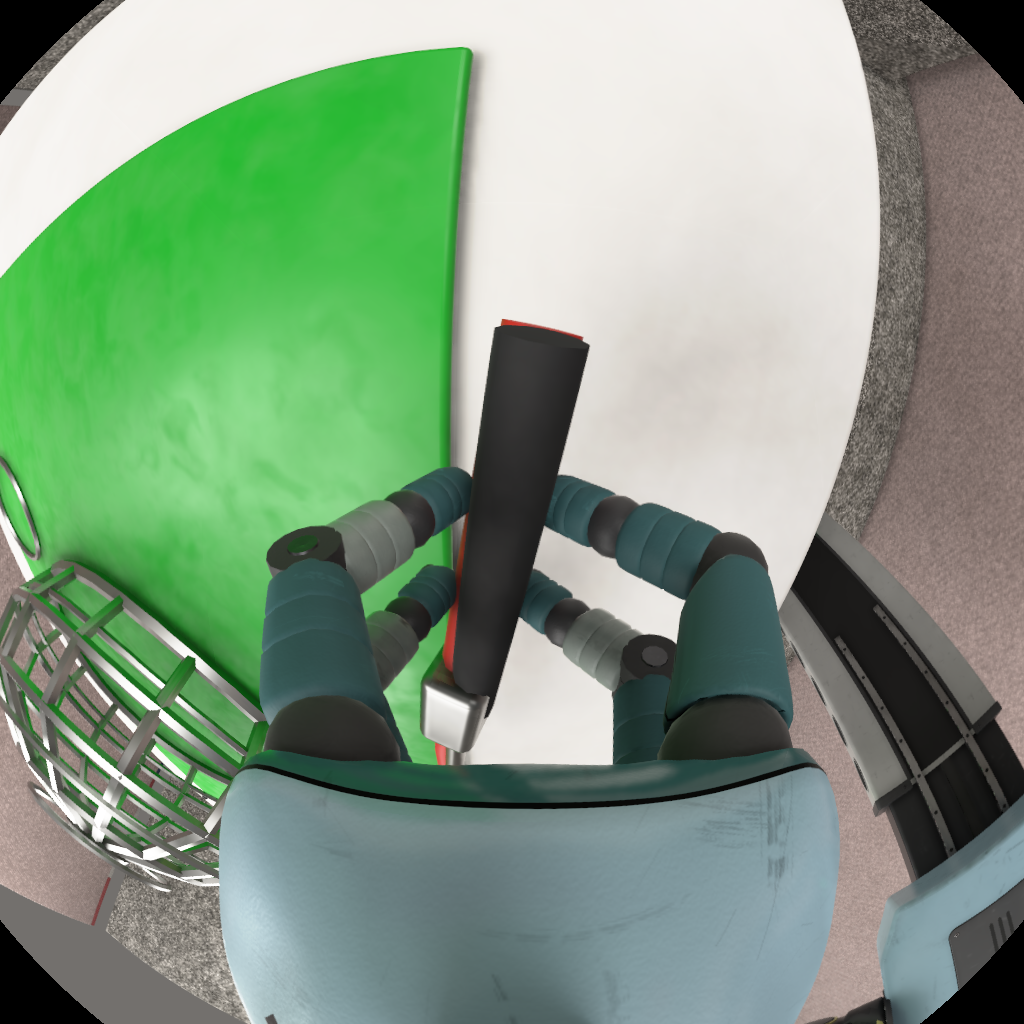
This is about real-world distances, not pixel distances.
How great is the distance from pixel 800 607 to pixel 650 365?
24.18 inches

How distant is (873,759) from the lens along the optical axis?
0.281 meters

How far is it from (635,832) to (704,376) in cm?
19.0

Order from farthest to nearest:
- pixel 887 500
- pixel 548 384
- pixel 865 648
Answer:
pixel 887 500, pixel 865 648, pixel 548 384

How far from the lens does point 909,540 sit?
84.2 centimetres

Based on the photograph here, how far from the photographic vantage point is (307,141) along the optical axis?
107 millimetres

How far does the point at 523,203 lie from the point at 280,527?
213 mm

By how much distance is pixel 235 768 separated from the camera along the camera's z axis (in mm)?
233

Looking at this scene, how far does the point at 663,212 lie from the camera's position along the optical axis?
132 millimetres

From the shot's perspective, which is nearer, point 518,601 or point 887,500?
point 518,601

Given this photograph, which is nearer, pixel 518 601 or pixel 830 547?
pixel 518 601

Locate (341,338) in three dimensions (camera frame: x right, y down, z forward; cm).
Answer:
(-7.7, -7.9, 15.6)

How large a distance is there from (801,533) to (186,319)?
0.389 metres

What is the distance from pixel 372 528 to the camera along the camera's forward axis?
0.085 m

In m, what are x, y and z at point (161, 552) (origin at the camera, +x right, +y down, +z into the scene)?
(-0.275, 0.032, 0.222)

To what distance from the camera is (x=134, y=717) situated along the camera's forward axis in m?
0.408

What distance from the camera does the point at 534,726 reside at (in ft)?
1.002

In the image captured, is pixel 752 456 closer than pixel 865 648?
Yes

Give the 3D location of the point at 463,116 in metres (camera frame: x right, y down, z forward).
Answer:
(-0.021, -0.170, 0.107)

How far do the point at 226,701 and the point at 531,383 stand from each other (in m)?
0.463

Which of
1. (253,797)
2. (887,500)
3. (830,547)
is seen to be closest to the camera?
(253,797)

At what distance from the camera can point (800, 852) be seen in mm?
19

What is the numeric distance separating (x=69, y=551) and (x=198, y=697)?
0.232m
